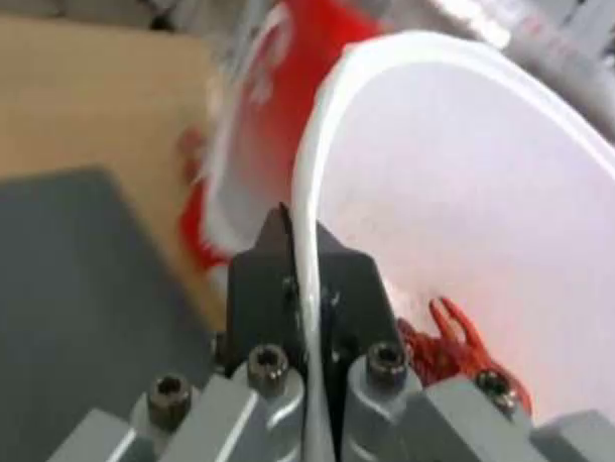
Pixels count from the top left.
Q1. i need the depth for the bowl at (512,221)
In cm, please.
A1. 22.9

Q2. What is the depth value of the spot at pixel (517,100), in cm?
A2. 20.9

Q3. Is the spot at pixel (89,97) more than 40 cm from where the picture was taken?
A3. Yes.

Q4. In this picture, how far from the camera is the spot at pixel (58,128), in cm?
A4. 55.4

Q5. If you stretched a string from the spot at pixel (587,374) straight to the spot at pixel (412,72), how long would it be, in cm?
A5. 13.6

